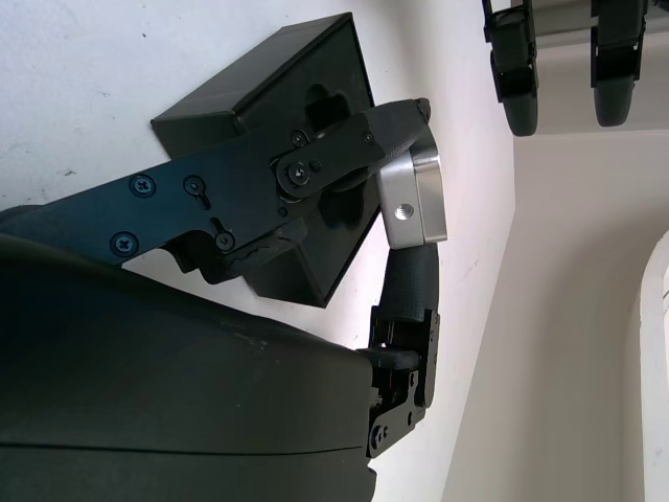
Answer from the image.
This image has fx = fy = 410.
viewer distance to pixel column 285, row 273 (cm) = 16.5
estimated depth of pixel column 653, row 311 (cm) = 77.2
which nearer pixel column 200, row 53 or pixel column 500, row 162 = pixel column 200, row 53
